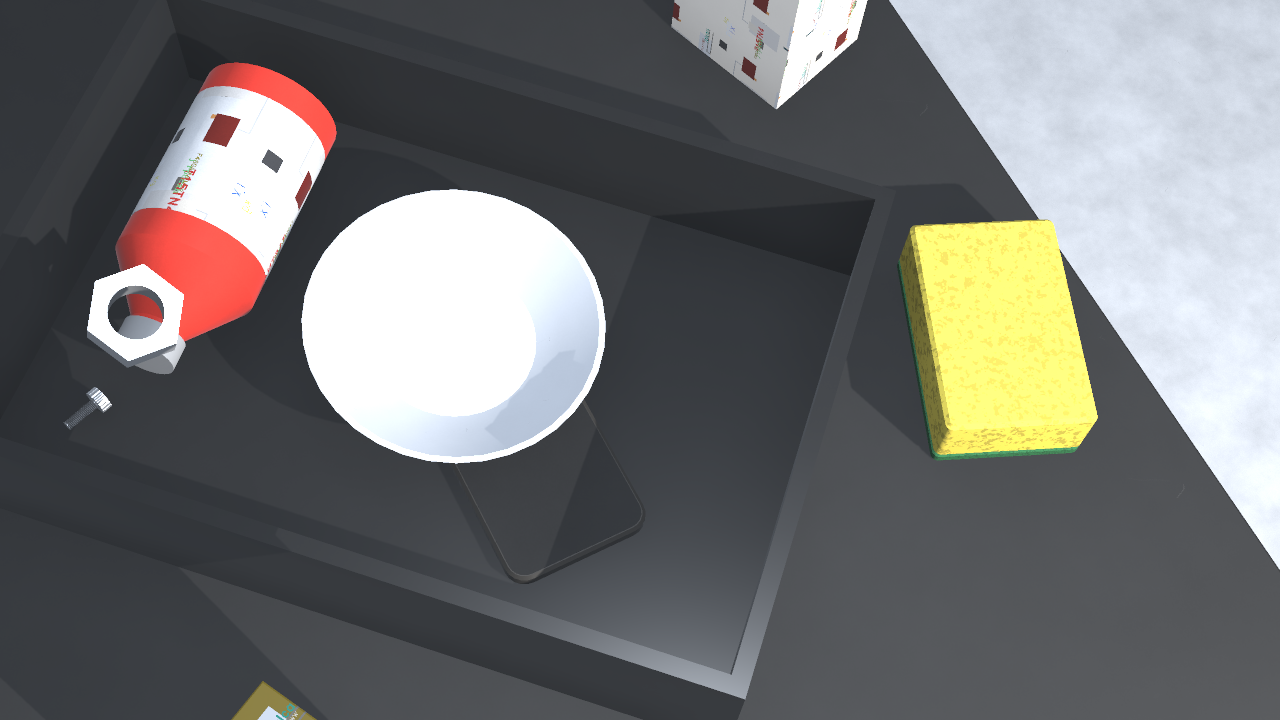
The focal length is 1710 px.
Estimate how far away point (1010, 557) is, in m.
0.81
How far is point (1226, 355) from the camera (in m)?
1.80
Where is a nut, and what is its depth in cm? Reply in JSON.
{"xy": [135, 285], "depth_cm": 76.3}
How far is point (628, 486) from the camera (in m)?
0.81
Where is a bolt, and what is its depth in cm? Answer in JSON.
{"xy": [88, 408], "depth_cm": 80.9}
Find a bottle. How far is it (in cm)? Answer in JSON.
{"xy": [224, 200], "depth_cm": 79.7}
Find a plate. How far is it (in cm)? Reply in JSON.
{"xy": [453, 326], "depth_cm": 82.9}
